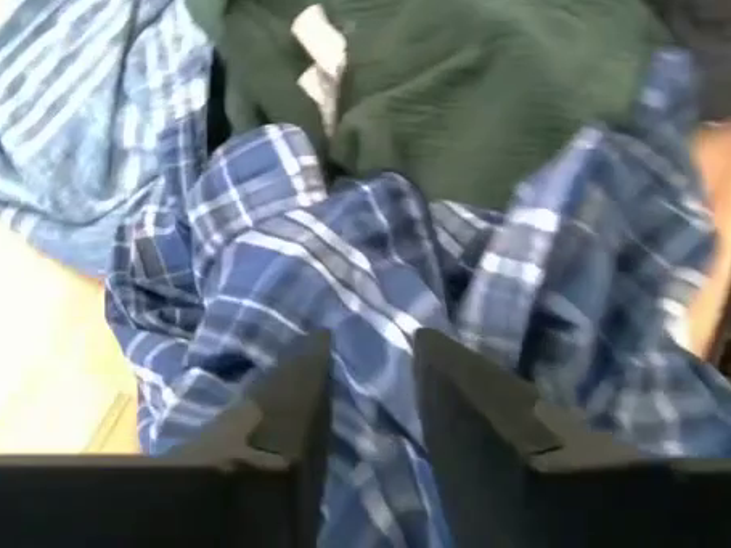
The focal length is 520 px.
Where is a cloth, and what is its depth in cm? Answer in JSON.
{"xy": [84, 79], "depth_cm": 38.7}
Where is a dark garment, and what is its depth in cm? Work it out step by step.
Location: (498, 57)
Edges: (227, 89), (637, 89)
Apparent size = 637 - 227 = 410 px
True size ~ 25.5 cm
Distance = focal length * true size / apparent size = 520 * 25.5 / 410 = 32.3 cm
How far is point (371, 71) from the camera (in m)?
0.309
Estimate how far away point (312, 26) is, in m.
0.331
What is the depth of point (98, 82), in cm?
38.9
